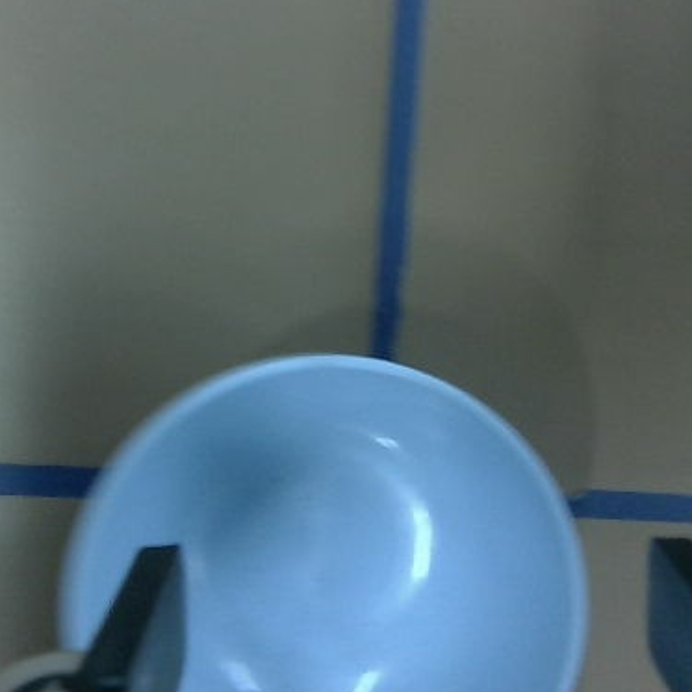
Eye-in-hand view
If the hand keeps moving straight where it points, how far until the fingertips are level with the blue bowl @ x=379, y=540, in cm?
11.2
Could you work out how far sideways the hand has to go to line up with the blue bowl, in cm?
left 0.2
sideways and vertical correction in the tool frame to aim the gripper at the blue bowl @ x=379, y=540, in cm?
left 0.2, down 4.5
